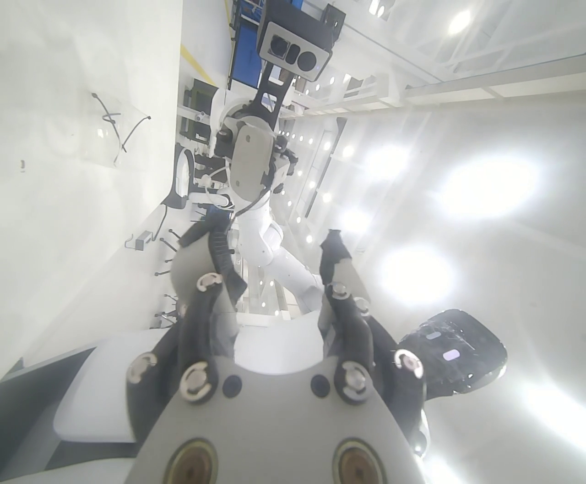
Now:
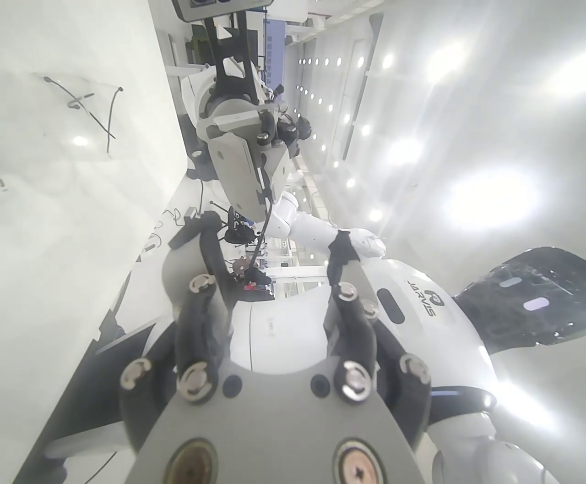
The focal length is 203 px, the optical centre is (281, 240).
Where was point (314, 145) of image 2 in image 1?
[282, 199]
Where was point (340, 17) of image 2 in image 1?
[316, 111]
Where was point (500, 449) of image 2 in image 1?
out of view
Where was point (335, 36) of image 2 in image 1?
[310, 123]
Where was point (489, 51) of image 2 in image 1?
[415, 164]
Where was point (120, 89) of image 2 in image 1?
[148, 117]
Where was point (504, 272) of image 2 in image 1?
[429, 327]
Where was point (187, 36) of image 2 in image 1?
[188, 86]
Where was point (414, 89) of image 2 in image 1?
[365, 176]
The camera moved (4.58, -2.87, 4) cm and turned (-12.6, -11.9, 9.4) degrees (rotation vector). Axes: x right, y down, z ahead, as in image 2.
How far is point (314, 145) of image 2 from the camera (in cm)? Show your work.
Match in image 1: (282, 199)
Lens distortion: small
Corrected for the turn = (282, 199) rotated by (12.6, 11.9, -9.4) degrees = (315, 145)
Shift in x = 315 − 314 = 1 px, too small to triangulate
Depth ≈ 649.1 cm
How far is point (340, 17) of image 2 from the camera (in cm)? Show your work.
Match in image 1: (316, 111)
Lens distortion: small
Corrected for the turn = (316, 111) rotated by (12.6, 11.9, -9.4) degrees = (342, 17)
Shift in x = 342 − 340 = 2 px, too small to triangulate
Depth ≈ 494.9 cm
